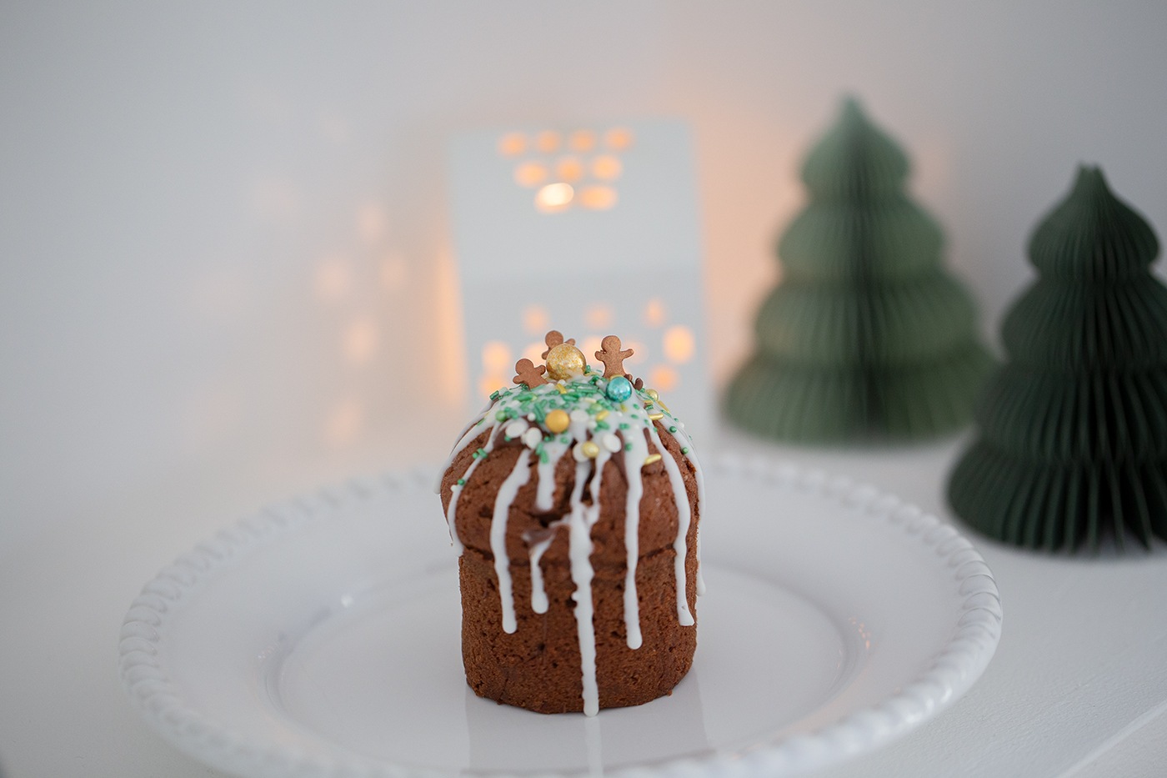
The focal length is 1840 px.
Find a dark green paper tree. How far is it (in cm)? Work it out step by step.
Position in the image: (860, 309)
Endpoints: (855, 439), (858, 107)
Apparent size = sqrt((858 - 855)^2 + (439 - 107)^2) = 332 px
Real size: about 14.4 cm
Depth = focal length * real size / apparent size = 1840 * 14.4 / 332 = 79.8 cm
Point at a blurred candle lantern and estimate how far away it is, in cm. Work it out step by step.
Position in the image: (583, 251)
Endpoints: (473, 133), (711, 405)
Apparent size = sqrt((711 - 473)^2 + (405 - 133)^2) = 361 px
Real size: about 15.1 cm
Depth = focal length * real size / apparent size = 1840 * 15.1 / 361 = 77.0 cm
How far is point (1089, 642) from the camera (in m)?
0.625
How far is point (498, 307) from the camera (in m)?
0.754
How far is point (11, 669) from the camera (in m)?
0.630
